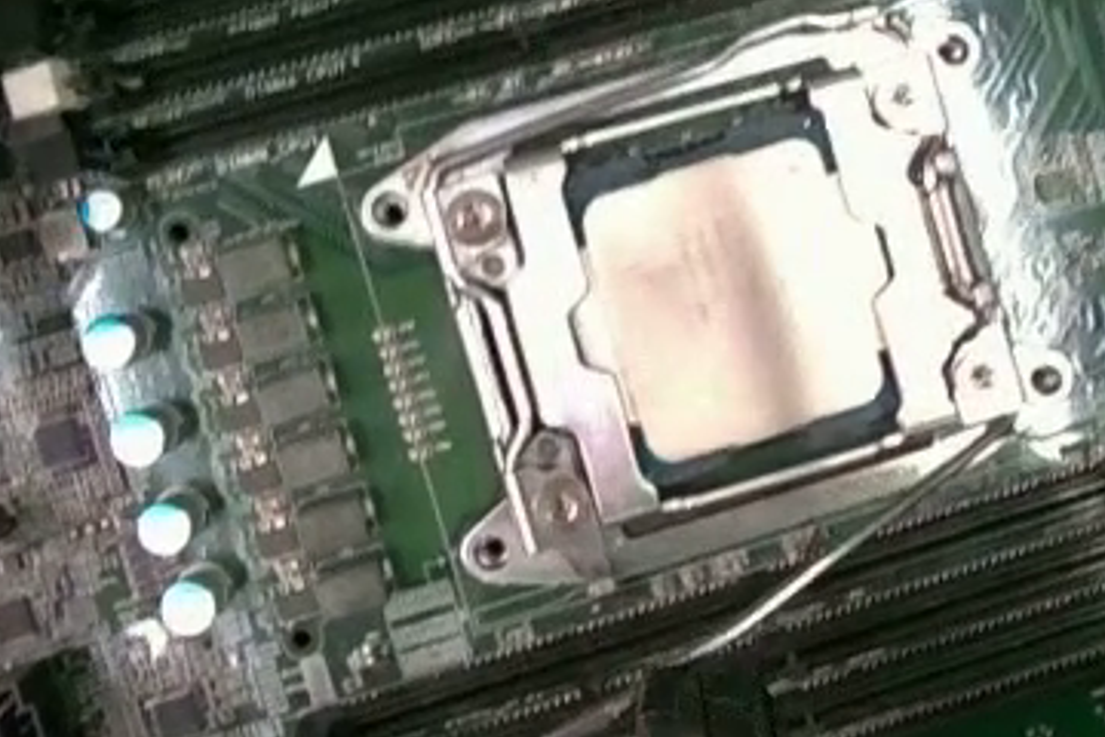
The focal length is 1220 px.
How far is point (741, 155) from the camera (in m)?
0.188
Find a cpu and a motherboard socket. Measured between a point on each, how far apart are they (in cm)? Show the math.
Cpu: pixel (728, 299), depth ≈ 18.8 cm
Motherboard socket: pixel (517, 299), depth ≈ 18.7 cm
Gap across the image ≈ 3.2 cm
Depth gap = 18.8 - 18.7 = 0.1 cm
Total distance = √(gap across the image² + depth gap²) = √(3.2² + 0.1²) = 3.2 cm
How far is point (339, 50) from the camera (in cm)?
19.0
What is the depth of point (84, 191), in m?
0.185
